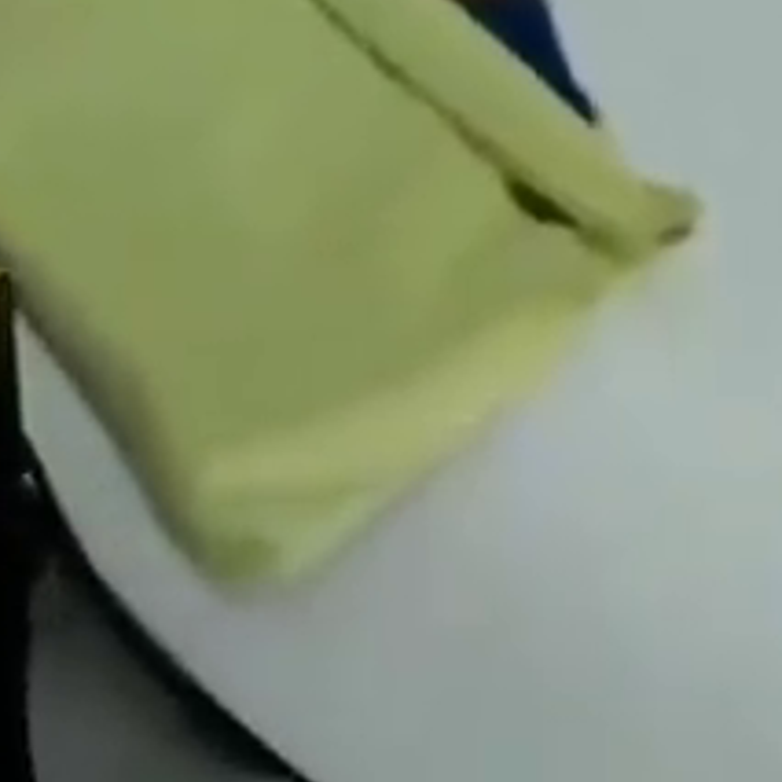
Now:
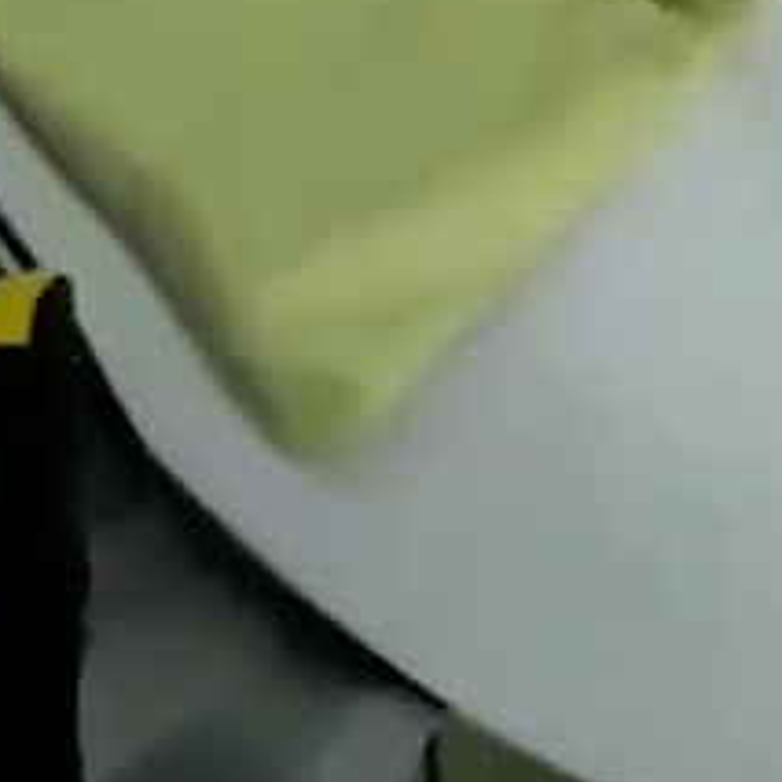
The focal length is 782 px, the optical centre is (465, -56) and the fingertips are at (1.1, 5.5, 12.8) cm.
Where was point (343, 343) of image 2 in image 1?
[269, 512]
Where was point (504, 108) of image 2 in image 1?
[430, 322]
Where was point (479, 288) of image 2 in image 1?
[395, 475]
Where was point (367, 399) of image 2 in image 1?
[287, 560]
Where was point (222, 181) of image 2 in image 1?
[173, 358]
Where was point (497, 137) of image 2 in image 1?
[421, 352]
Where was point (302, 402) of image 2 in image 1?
[228, 553]
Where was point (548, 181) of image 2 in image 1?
[464, 396]
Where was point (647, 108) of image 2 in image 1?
[560, 340]
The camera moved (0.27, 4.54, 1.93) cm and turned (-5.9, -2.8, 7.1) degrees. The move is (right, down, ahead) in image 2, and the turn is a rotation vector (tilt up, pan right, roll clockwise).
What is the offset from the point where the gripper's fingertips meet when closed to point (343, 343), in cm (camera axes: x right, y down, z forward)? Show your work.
Same point in image 1: (269, 512)
Lens distortion: too large to triangulate
Depth ≈ 15.1 cm
Right of the camera ≈ -2.6 cm
Down from the camera ≈ 8.6 cm
Offset = (right, down, depth) − fingertips = (-2.6, 8.6, 15.1) − (1.1, 5.5, 12.8) = (-3.7, 3.1, 2.3) cm
Between the fingers? no
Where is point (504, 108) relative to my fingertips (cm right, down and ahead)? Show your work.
Same point in image 1: (430, 322)
Lens distortion: too large to triangulate
Depth ≈ 19.6 cm
Right of the camera = (x − centre x) × depth ÷ focal length = (504 − 465) × 19.6 ÷ 782 = 1.0 cm
Down from the camera = (y − centre y) × depth ÷ focal length = (108 − (-56)) × 19.6 ÷ 782 = 4.1 cm
Offset = (right, down, depth) − fingertips = (1.0, 4.1, 19.6) − (1.1, 5.5, 12.8) = (-0.1, -1.4, 6.8) cm
Between the fingers? no
